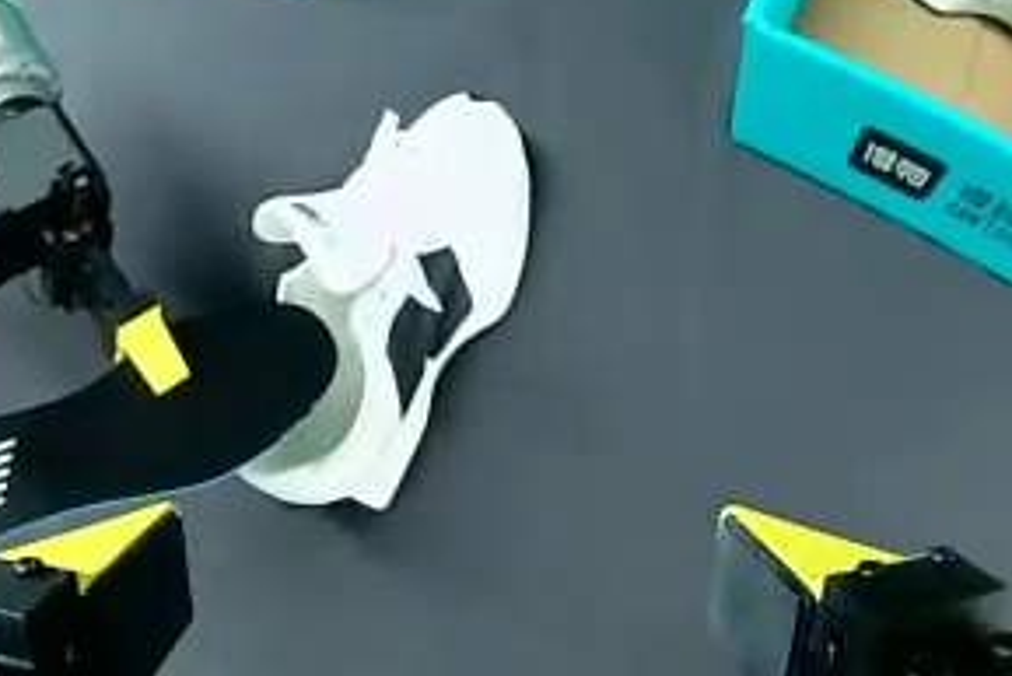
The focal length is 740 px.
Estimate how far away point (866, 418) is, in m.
0.40
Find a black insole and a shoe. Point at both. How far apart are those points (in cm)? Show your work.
Black insole: pixel (29, 474), depth ~ 30.2 cm
Shoe: pixel (435, 215), depth ~ 44.5 cm
Gap in the image plane ~ 23.3 cm
Depth gap = 44.5 - 30.2 = 14.3 cm
Distance = sqrt(gap in the image plane**2 + depth gap**2) = sqrt(23.3**2 + 14.3**2) = 27.3 cm
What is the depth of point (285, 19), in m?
0.62
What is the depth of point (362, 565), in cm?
46.5
